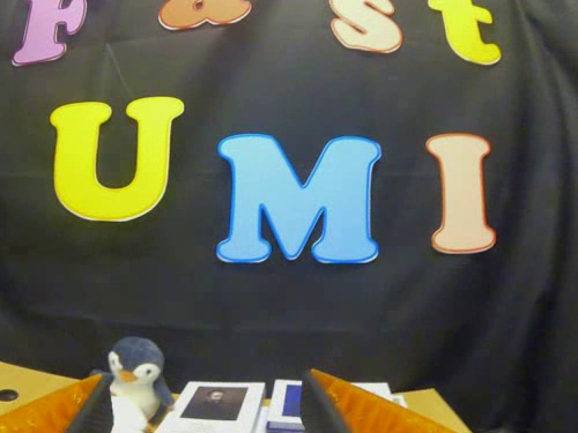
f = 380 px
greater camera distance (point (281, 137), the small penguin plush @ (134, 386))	point (281, 137)
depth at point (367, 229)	80.8 cm
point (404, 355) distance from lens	81.2 cm
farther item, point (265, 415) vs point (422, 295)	point (422, 295)
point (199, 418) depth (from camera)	53.5 cm
